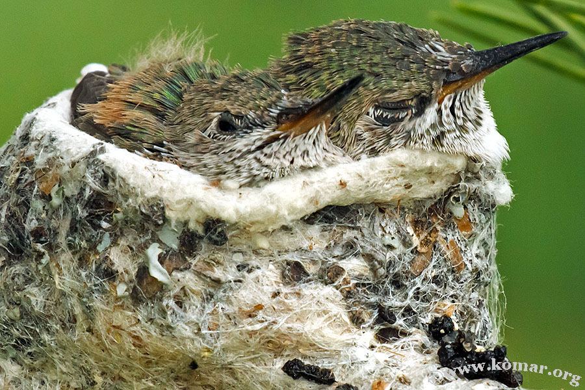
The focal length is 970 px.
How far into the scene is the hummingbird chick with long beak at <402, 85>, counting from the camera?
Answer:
Approximately 3.3 inches.
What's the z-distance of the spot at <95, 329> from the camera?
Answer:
Its depth is about 3.2 inches.
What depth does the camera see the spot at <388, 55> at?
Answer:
That's 3.4 inches.
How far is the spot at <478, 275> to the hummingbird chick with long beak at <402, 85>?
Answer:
They're about 0.8 inches apart.
